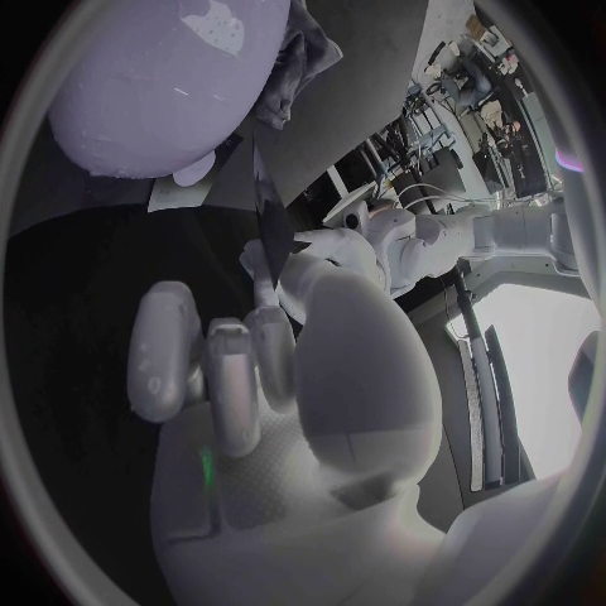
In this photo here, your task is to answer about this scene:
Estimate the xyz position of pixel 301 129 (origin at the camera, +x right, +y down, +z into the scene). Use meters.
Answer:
(0.005, -0.317, 0.311)

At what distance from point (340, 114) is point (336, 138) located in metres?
0.09

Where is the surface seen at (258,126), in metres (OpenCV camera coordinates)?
(-0.076, -0.264, 0.247)

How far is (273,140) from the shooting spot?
0.30 m

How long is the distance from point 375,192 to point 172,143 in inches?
67.63

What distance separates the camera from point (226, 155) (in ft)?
0.86

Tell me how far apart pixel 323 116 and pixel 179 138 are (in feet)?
1.27

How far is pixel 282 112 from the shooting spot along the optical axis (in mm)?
217

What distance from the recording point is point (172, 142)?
2.39 inches

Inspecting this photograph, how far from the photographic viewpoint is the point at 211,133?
0.07 meters

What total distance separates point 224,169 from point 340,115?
30.1cm

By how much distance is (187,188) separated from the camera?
10.04 inches

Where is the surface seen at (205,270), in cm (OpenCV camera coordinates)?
(-41.3, -11.3, 67.6)

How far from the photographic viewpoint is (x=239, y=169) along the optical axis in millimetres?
318

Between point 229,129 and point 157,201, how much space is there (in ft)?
0.82

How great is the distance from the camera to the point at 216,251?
2.523 feet

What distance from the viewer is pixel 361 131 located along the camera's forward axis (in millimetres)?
417
